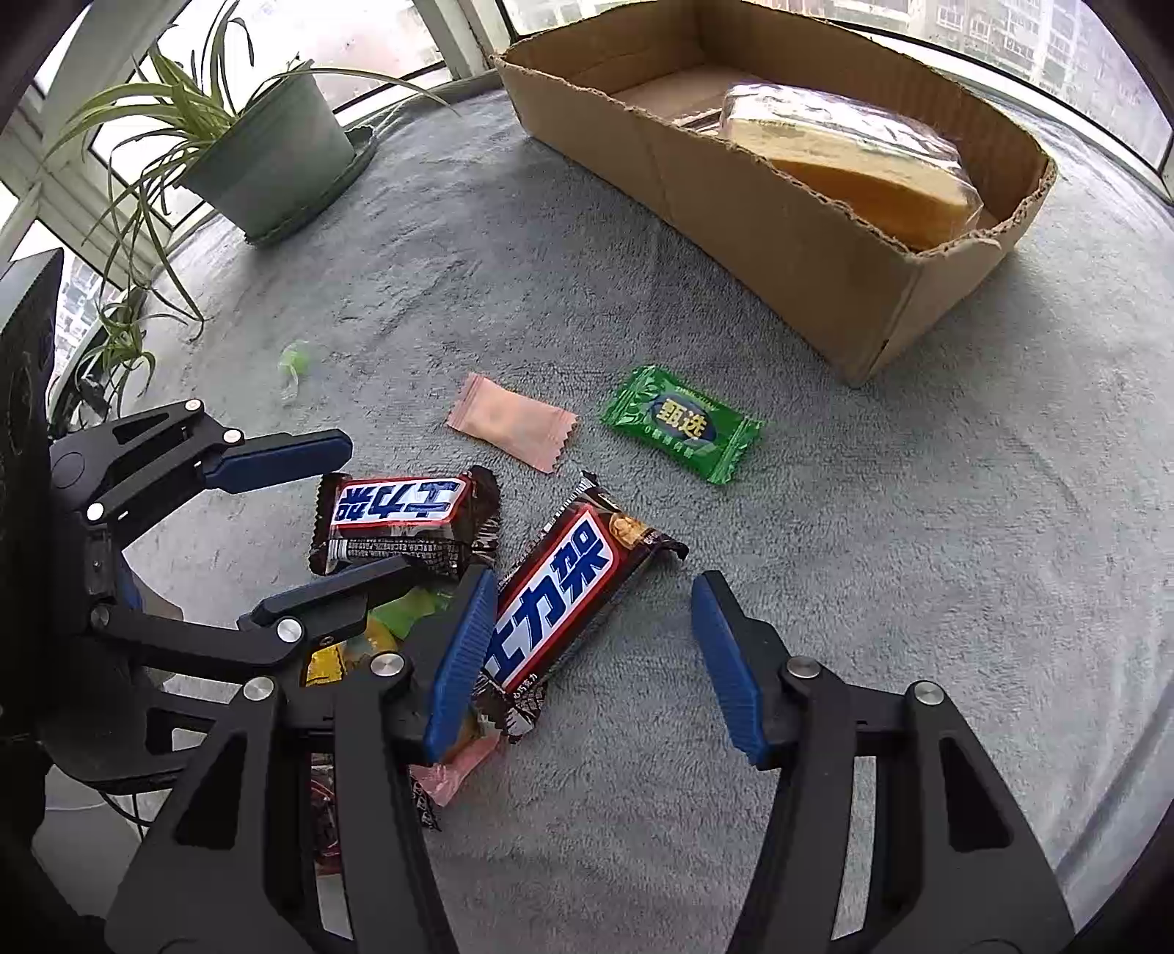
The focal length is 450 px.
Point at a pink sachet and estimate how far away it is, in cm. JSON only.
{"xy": [511, 423], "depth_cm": 15.6}
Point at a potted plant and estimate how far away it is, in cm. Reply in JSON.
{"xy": [272, 162], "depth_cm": 21.5}
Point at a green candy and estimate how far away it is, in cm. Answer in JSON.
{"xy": [679, 423], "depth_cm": 13.8}
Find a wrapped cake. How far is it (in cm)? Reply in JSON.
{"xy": [844, 162], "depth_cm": 11.8}
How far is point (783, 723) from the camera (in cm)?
6.3
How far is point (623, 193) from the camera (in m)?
0.188
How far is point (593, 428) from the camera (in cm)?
15.0
